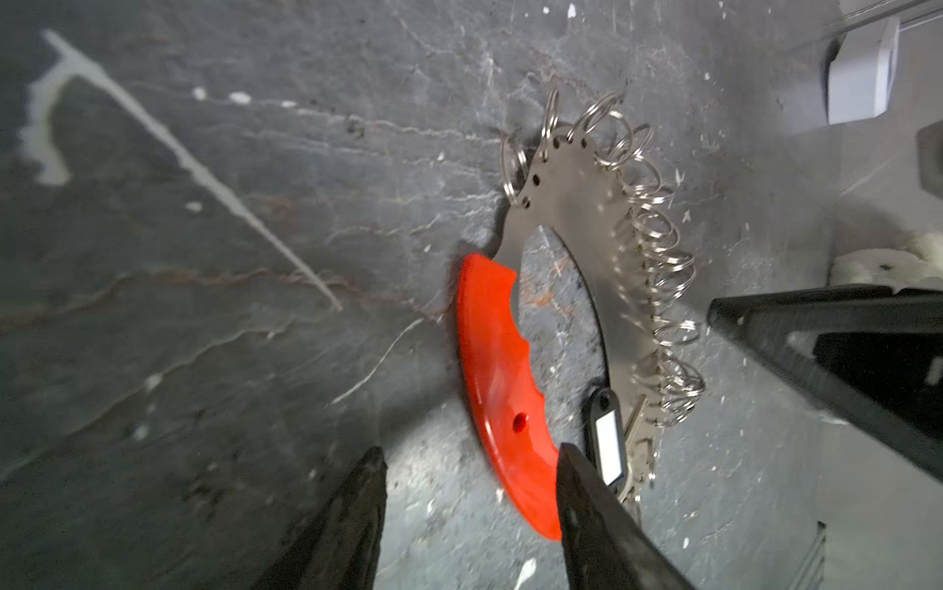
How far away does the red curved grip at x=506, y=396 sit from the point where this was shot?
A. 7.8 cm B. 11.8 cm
B.
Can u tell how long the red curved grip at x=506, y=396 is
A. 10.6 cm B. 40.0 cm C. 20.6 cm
A.
